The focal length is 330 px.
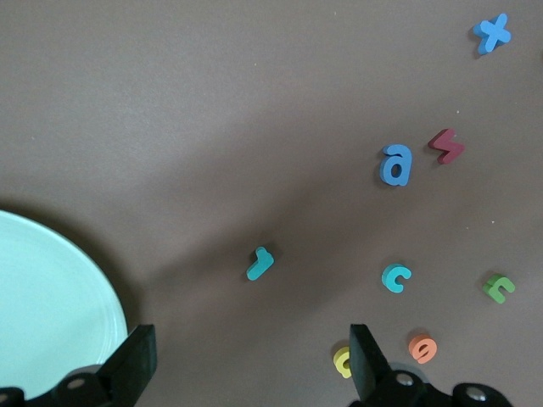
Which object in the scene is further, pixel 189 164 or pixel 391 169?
pixel 391 169

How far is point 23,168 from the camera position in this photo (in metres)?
0.221

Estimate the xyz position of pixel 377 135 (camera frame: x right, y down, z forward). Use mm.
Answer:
(84, -58, 264)

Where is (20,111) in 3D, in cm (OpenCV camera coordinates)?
(-16.7, -6.3, 21.5)

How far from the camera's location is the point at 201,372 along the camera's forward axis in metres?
0.276

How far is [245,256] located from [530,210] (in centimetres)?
27.1

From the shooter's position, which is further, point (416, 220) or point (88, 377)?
point (416, 220)

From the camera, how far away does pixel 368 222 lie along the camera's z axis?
0.278m

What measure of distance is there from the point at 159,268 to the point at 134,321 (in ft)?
0.158

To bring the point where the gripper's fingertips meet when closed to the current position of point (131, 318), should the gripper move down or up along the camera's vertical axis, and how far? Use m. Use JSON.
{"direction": "down", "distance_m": 0.025}

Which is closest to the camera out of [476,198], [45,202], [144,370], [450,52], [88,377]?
[88,377]

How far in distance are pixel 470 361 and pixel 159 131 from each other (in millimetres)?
364

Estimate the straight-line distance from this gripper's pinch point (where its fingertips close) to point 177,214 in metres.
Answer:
0.118

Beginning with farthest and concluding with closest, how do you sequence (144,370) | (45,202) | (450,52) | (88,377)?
(450,52), (45,202), (144,370), (88,377)

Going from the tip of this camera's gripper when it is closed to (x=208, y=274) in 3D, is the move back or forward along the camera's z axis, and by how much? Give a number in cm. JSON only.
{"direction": "forward", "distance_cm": 9.7}

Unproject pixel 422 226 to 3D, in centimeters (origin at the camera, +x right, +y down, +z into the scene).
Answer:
(13.0, 1.7, 28.9)

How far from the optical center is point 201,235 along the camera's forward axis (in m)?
0.254

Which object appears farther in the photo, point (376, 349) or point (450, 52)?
point (450, 52)

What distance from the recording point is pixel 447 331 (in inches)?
12.49

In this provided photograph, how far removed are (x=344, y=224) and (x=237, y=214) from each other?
0.089m

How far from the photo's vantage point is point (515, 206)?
30.3cm

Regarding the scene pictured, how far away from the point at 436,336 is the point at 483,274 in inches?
2.93

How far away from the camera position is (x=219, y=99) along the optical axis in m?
0.237

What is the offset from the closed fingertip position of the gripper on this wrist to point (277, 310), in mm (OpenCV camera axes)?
(13, 26, 114)

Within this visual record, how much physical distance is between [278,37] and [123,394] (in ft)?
0.759

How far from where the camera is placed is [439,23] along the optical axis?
25.5 centimetres

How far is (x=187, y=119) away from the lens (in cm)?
23.6
